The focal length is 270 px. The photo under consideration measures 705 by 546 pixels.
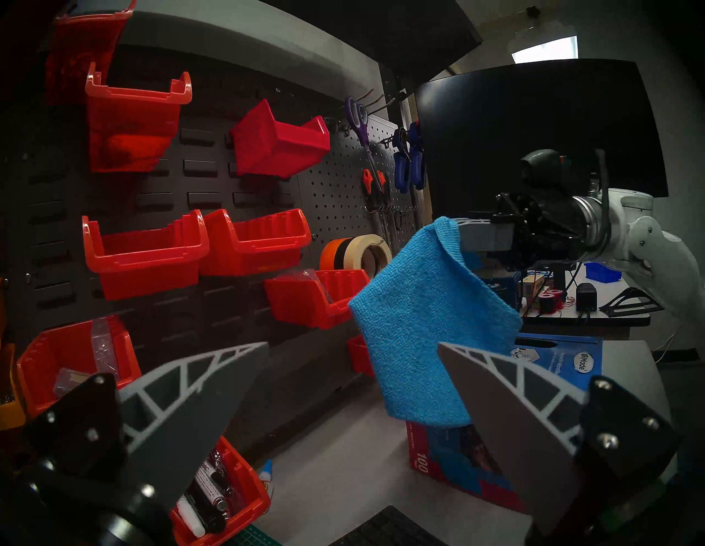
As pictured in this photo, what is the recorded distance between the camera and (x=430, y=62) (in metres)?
0.752

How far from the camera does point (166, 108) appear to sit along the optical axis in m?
0.219

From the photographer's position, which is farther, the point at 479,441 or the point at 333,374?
the point at 333,374

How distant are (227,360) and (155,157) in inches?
12.78

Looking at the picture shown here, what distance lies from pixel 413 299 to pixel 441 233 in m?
0.059

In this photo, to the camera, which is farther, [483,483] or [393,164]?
[393,164]

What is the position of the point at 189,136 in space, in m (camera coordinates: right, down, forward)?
(-0.249, -0.212, 0.372)

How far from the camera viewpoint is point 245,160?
403mm

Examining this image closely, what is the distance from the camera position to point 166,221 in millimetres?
349

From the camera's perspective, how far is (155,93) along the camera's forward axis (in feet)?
0.674

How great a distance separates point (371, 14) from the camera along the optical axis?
0.531 meters

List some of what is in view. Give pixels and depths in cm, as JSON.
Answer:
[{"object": "bright-blue shop towel", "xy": [423, 324], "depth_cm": 21.0}]

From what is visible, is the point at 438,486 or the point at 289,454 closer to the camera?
the point at 438,486

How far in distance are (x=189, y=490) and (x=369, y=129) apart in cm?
83.3

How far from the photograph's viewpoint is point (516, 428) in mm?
65

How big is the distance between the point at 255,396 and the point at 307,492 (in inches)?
6.69

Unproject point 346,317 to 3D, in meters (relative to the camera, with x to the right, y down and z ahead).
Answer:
(-0.006, 0.065, 0.401)

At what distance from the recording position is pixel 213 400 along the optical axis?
75mm
